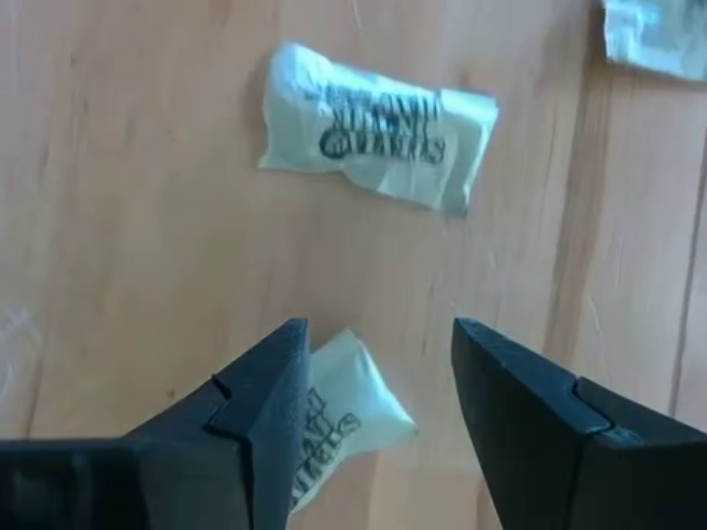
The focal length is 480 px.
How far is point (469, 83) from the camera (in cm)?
13.2
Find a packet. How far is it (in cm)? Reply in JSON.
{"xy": [386, 131], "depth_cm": 12.5}
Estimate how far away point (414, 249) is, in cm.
13.0
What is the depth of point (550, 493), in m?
0.069
